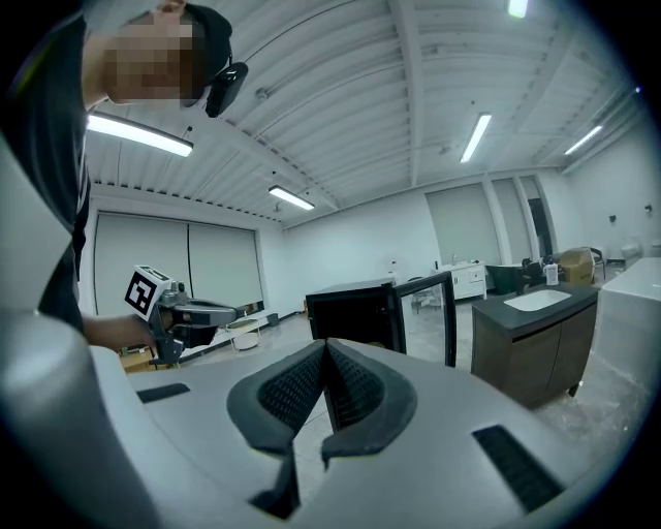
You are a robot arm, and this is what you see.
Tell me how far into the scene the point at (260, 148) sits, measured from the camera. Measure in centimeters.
171
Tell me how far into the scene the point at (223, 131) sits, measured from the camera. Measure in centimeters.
121
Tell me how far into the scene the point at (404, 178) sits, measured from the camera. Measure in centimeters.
320
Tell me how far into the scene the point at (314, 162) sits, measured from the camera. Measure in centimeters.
235
